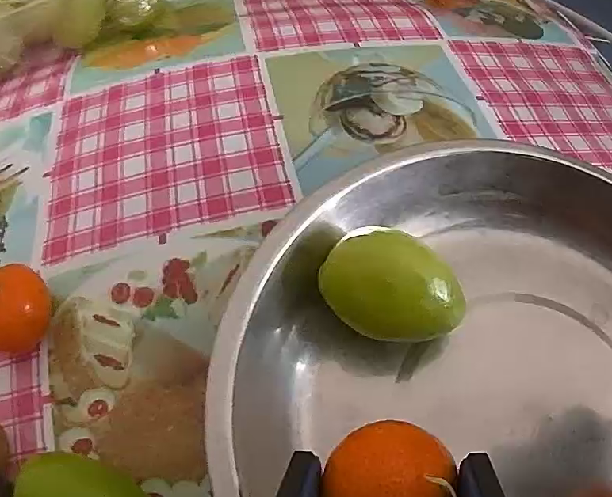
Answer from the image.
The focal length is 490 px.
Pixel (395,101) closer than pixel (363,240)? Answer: no
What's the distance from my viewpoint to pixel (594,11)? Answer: 38.7 centimeters
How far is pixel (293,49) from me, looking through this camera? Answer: 29.6 centimeters
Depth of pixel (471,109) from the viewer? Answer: 26.9 centimeters
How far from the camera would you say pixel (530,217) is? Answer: 21.2 centimeters
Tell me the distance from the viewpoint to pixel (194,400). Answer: 17.4 centimeters
